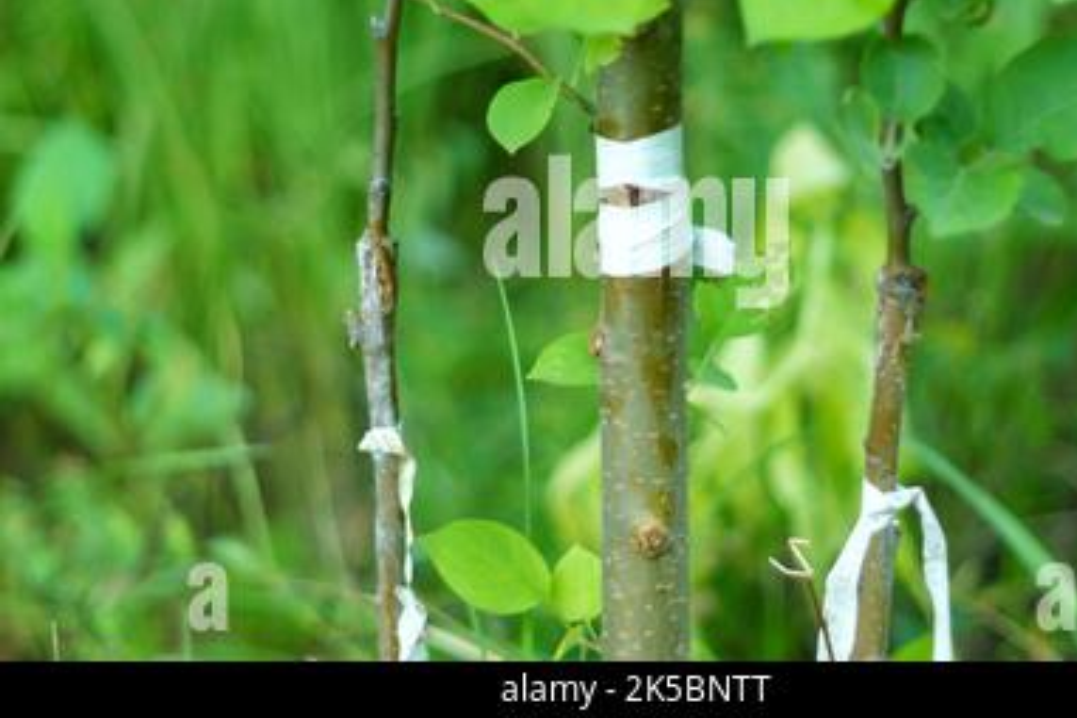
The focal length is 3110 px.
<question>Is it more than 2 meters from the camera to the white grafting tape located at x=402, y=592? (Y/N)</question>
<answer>N</answer>
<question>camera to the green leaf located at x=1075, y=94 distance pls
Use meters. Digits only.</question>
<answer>0.992</answer>
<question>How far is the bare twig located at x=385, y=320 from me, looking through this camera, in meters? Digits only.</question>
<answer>1.066</answer>
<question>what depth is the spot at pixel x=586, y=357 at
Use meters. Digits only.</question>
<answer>1.076</answer>
